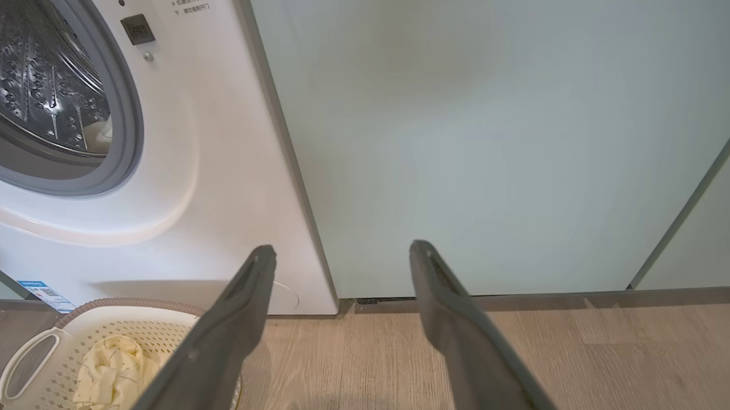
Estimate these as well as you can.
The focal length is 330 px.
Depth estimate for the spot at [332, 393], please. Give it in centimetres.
48.8
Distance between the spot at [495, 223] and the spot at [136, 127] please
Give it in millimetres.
416
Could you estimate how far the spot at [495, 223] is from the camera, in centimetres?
39.4
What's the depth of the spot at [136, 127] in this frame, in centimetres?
33.5
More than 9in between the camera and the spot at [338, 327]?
Yes.
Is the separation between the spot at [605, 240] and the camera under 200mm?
No.
